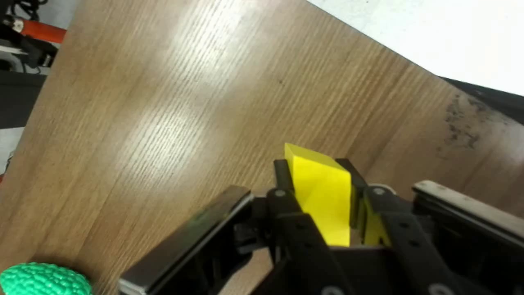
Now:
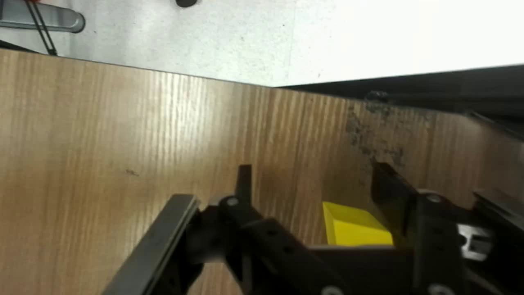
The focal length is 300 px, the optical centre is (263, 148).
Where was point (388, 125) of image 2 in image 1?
[476, 117]
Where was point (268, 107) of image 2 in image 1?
[400, 73]
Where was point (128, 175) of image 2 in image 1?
[279, 83]
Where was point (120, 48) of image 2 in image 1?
out of view
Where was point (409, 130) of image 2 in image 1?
[490, 126]
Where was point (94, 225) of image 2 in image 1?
[241, 108]
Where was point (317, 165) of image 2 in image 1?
[414, 126]
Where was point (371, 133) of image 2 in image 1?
[463, 118]
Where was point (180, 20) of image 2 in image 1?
out of view
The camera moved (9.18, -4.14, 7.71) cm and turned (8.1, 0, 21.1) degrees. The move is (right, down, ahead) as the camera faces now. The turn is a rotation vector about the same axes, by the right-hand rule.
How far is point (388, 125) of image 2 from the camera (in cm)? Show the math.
Match in image 1: (476, 117)
Lens distortion: small
Corrected for the turn = (476, 117) rotated by (-8.1, 0, -21.1) degrees = (454, 86)
Shift in x = 454 − 388 = 66 px
Pixels from centre = 454 − 263 = 191 px
Depth = (focal length × move right − pixels from centre × move ahead) ÷ shift = (300 × 9.18 − 191 × 7.71) ÷ 66 = (2754 − 1472.61) ÷ 66 = 1281.39 ÷ 66 = 19.4 cm
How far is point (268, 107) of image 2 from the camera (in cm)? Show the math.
Match in image 1: (400, 73)
Lens distortion: small
Corrected for the turn = (400, 73) rotated by (-8.1, 0, -21.1) degrees = (368, 74)
Shift in x = 368 − 268 = 100 px
Pixels from centre = 368 − 263 = 105 px
Depth = (focal length × move right − pixels from centre × move ahead) ÷ shift = (300 × 9.18 − 105 × 7.71) ÷ 100 = (2754 − 809.55) ÷ 100 = 1944.45 ÷ 100 = 19.4 cm
